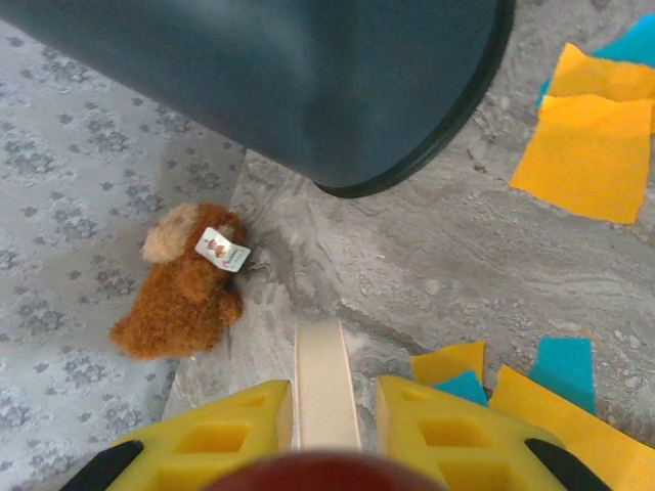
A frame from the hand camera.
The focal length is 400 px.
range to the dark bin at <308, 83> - 23.2 centimeters
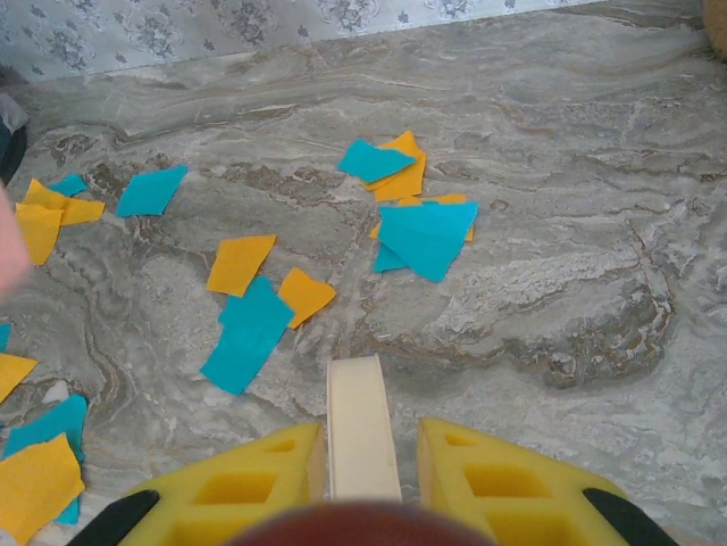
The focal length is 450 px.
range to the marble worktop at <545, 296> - 31.5 centimeters
